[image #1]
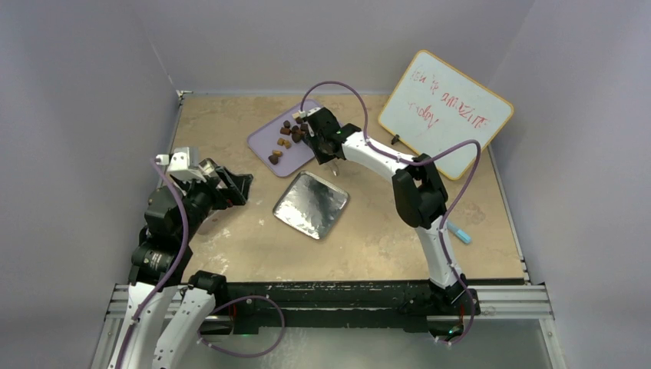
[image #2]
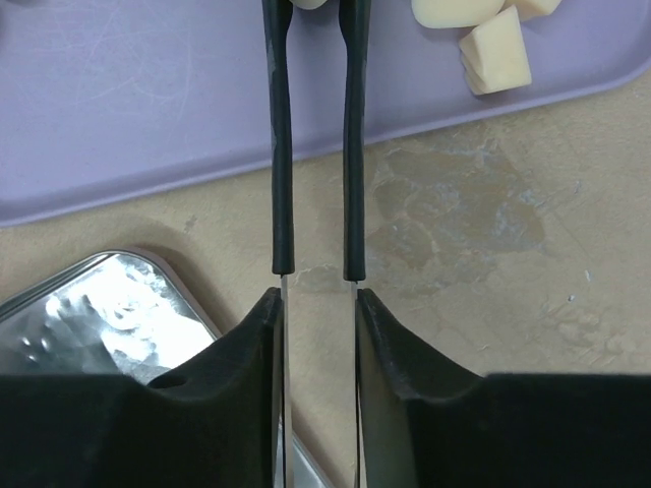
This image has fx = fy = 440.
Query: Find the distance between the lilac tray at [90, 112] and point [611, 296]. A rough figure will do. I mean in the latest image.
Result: 25 cm
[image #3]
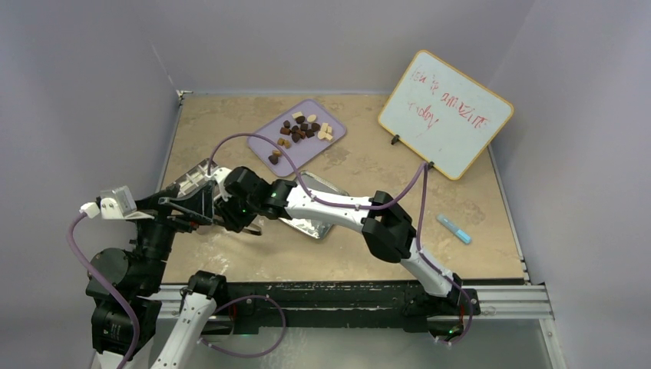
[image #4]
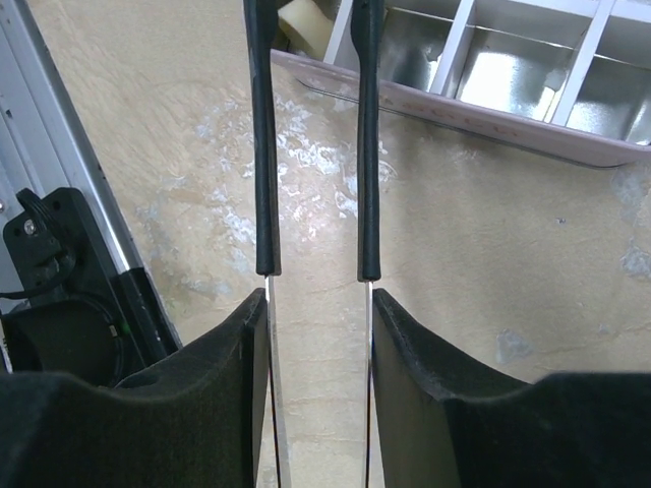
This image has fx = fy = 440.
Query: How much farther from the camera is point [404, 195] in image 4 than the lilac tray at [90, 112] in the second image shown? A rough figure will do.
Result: 6 cm
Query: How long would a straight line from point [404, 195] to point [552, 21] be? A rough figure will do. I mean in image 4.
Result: 10 cm
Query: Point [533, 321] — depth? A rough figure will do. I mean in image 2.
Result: 21 cm
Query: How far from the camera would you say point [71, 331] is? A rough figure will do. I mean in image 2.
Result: 19 cm
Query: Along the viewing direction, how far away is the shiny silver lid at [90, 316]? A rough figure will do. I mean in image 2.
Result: 19 cm
